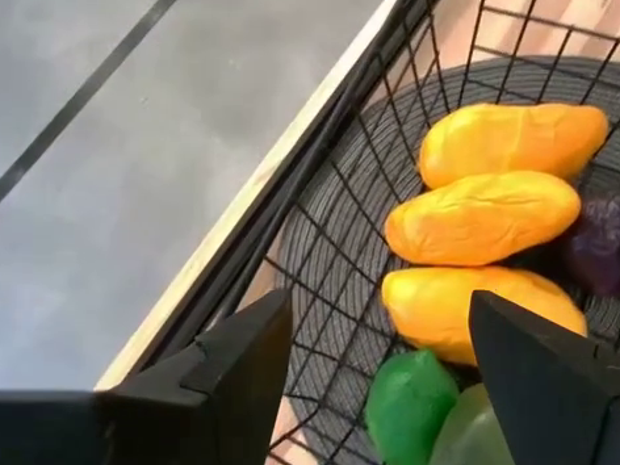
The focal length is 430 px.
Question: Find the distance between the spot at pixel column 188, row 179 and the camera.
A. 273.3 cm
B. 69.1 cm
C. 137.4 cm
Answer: C. 137.4 cm

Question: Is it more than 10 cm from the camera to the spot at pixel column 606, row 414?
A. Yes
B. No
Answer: B. No

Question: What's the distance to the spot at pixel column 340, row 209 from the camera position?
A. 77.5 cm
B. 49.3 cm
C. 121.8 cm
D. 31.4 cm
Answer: D. 31.4 cm

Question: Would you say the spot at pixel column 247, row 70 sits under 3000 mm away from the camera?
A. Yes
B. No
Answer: A. Yes

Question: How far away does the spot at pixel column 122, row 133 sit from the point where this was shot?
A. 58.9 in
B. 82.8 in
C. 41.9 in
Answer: A. 58.9 in

